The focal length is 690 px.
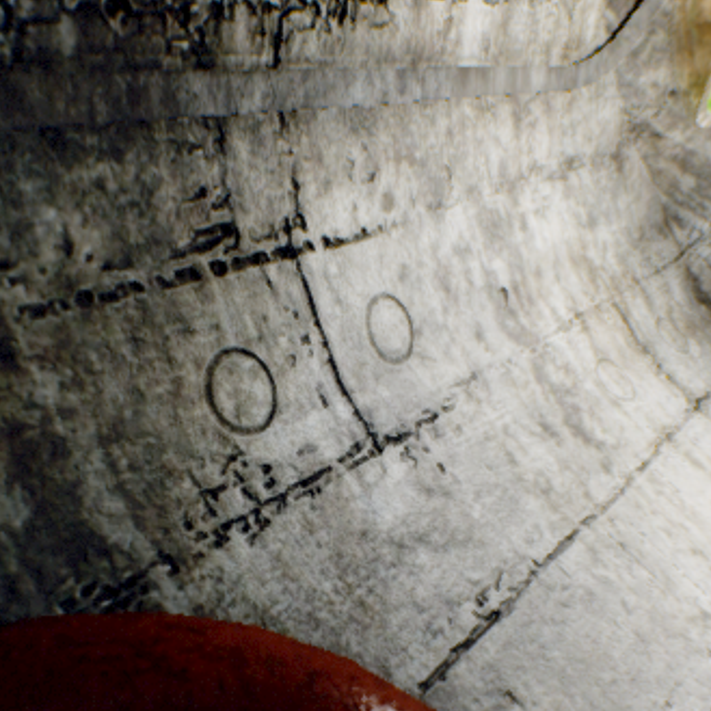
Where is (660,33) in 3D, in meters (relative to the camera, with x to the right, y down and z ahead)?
(0.71, -0.72, 1.84)

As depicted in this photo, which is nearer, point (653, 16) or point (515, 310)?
point (515, 310)

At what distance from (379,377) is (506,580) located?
1.25 feet

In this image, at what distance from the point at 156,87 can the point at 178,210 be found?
0.13 m

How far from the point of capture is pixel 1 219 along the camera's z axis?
0.74 m

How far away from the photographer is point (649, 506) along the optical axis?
4.39ft

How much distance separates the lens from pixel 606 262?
1.83 m

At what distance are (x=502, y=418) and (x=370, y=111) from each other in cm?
56

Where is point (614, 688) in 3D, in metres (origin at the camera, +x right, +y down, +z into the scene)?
(0.39, 0.50, 0.98)

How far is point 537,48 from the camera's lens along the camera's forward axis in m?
1.59

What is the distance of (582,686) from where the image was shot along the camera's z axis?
37.6 inches

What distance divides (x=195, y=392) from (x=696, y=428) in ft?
4.09

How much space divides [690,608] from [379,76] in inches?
40.3

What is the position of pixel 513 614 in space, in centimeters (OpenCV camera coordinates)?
(24, 40, 100)

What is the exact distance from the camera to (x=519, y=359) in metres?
1.41

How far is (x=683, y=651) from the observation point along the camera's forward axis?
3.57 feet

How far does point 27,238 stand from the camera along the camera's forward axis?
763 millimetres

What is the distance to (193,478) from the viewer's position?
2.77ft

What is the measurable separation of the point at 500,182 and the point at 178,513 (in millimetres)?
1025

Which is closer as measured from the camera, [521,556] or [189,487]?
[189,487]

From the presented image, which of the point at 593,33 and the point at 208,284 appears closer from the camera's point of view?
the point at 208,284

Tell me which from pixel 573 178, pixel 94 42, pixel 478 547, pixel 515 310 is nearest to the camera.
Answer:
pixel 94 42

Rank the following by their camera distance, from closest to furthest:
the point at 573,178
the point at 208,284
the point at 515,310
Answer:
1. the point at 208,284
2. the point at 515,310
3. the point at 573,178
